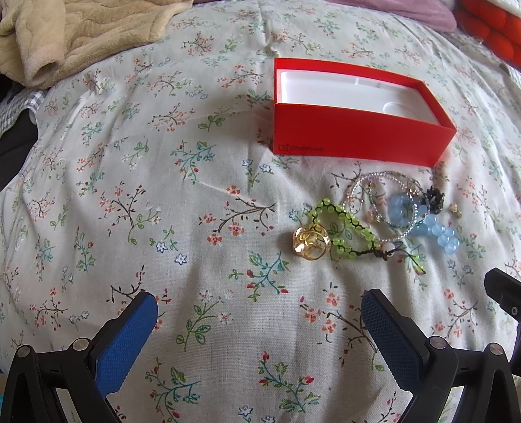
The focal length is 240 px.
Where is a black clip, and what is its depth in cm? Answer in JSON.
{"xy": [435, 197], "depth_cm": 18.0}
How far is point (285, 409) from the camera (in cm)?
12.1
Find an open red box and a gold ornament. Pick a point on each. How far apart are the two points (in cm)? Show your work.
Open red box: pixel (358, 137), depth ≈ 18.9 cm
Gold ornament: pixel (310, 242), depth ≈ 17.5 cm
Gap across the image ≈ 10.2 cm
Depth gap = 18.9 − 17.5 = 1.4 cm
Total distance = √(gap across the image² + depth gap²) = √(10.2² + 1.4²) = 10.3 cm
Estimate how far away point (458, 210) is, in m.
0.180
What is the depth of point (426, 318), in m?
0.139
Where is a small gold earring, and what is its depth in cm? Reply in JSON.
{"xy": [456, 211], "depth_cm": 18.0}
